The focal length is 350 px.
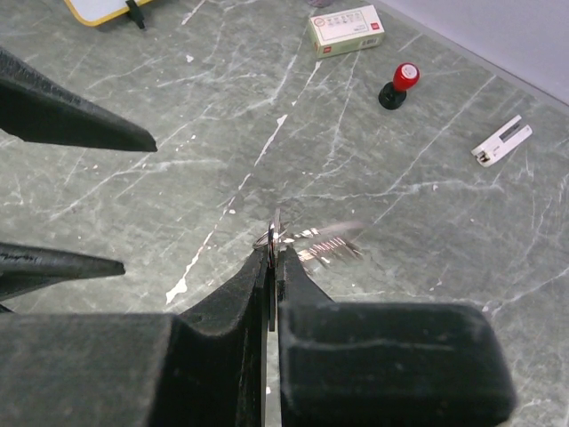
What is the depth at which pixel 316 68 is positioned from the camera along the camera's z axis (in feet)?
1.885

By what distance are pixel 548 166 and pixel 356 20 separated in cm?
40.2

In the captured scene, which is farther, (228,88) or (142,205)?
(228,88)

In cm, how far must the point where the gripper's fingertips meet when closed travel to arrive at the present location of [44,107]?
11.5

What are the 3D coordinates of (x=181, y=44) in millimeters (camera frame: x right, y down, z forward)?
(-176, -268, 557)

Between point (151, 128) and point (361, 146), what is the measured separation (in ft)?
1.053

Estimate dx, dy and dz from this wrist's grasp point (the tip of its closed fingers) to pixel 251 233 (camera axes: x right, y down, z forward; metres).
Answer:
(-0.054, 0.015, 0.349)

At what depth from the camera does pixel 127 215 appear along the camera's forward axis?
0.486 meters

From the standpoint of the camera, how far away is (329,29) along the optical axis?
553 mm

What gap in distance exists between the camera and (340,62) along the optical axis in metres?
0.582

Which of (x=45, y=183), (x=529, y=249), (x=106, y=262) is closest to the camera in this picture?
(x=106, y=262)

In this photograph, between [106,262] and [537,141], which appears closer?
[106,262]

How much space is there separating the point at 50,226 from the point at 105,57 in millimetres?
271

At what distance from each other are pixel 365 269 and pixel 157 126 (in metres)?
0.373

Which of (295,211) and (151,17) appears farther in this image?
(151,17)

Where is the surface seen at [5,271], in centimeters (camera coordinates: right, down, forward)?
(-10.1, 2.1, 12.2)

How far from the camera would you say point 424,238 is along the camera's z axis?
0.526 m

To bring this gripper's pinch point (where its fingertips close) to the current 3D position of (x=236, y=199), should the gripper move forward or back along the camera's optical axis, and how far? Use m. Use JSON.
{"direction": "forward", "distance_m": 0.358}

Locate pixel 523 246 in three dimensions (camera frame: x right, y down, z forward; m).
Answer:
(0.363, 0.056, 0.542)

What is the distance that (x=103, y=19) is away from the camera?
521 mm

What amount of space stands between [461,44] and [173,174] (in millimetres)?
550

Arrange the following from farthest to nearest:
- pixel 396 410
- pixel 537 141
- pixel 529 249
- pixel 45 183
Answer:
pixel 537 141, pixel 529 249, pixel 45 183, pixel 396 410

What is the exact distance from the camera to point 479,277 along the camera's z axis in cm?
52.2

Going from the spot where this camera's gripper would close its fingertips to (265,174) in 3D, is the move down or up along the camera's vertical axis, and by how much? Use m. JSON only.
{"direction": "up", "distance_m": 0.071}

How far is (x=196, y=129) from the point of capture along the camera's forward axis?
526 mm

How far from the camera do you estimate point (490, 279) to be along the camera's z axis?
1.717 ft

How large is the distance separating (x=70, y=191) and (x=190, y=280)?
8.30 inches
